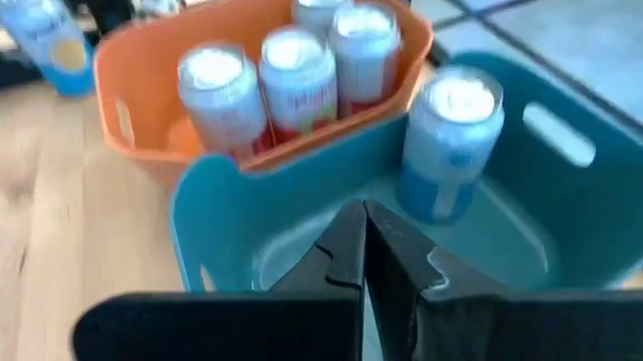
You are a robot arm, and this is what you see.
Measure the width of the can @ (456, 116) from the image. Answer in metres.

0.064 meters

How long is the can @ (456, 116), measured along its longest visible side (metres)?

0.134 meters

Which is the closer of the two, the orange bin @ (148, 132) or the can @ (456, 116)?

The can

